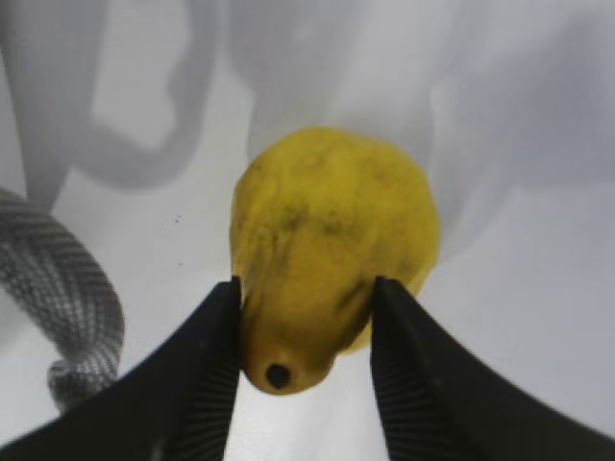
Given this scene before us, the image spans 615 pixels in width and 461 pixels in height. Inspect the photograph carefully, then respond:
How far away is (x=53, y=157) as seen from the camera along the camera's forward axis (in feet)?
0.60

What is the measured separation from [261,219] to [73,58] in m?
0.11

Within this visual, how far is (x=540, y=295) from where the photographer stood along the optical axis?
0.20 meters

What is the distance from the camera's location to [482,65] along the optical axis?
0.18 meters

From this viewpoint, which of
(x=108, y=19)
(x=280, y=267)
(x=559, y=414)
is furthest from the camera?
(x=108, y=19)

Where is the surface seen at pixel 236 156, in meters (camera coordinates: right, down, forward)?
(-0.028, -0.022, 0.184)

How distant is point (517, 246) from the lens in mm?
193

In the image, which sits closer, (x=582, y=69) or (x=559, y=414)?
(x=559, y=414)

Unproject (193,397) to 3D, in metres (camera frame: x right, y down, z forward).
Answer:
(-0.018, 0.028, 0.073)

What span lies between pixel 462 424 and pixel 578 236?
0.16 metres

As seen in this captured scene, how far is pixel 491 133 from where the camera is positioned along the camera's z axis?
0.18 meters

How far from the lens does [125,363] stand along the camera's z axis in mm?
202

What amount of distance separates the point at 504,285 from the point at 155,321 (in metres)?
0.15

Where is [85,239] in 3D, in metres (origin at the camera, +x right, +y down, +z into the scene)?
(-0.090, 0.011, 0.191)

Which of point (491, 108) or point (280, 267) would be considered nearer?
point (280, 267)

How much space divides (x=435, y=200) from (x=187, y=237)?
101 mm

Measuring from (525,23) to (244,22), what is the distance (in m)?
0.10

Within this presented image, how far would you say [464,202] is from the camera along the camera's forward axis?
0.19m

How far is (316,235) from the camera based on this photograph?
0.11m

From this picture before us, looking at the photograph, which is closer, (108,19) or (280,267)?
(280,267)

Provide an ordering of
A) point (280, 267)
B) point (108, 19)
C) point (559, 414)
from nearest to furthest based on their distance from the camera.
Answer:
point (559, 414), point (280, 267), point (108, 19)

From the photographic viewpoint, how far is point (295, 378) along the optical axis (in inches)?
4.10

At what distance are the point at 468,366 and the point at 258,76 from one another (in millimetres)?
133
